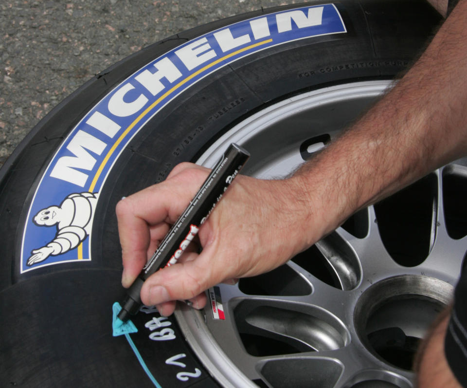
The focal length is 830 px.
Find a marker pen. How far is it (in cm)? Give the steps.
Location: (188, 223)
Edge pixels: (119, 318), (242, 147)
Span in the image = sqrt((242 - 119)^2 + (318 - 147)^2) = 211 px
True span ≈ 13.0 cm
Depth = focal length * true span / span in the image = 830 * 13.0 / 211 = 51.1 cm
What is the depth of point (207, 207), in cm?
51.2
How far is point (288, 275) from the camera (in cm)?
64.5
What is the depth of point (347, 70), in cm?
67.0
